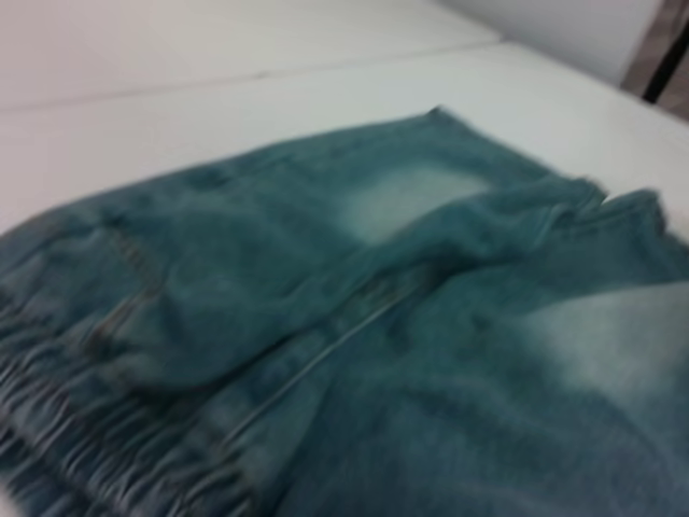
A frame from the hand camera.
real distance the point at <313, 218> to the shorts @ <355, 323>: 10.0 cm
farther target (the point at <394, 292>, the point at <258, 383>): the point at <394, 292>
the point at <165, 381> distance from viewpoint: 28.2 cm
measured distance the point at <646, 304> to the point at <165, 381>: 32.6 cm
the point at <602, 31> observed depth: 90.9 cm
